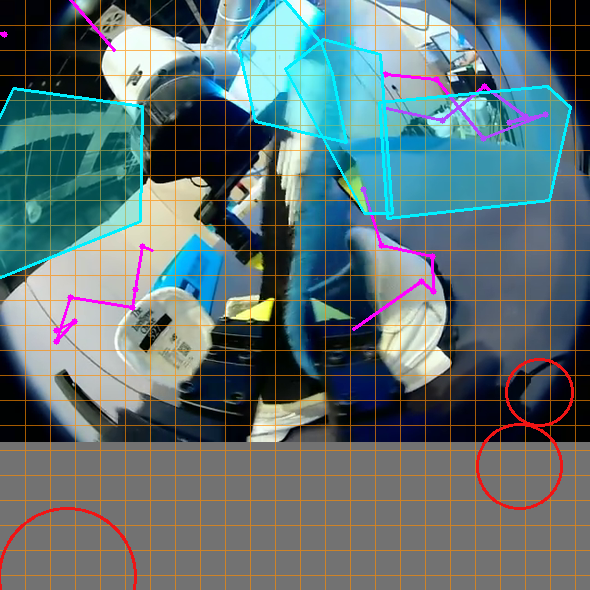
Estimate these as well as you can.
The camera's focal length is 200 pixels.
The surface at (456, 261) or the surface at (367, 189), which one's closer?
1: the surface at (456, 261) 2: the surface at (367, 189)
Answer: 1
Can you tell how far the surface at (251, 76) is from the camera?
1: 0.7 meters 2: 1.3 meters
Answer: 2
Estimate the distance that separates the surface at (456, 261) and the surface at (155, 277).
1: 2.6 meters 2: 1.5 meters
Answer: 1
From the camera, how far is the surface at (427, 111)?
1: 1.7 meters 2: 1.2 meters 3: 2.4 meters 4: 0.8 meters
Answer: 1
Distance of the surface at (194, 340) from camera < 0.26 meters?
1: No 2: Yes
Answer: 2
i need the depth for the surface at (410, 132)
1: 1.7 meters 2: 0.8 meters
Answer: 1
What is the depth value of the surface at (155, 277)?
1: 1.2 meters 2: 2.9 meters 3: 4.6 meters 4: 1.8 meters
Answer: 4
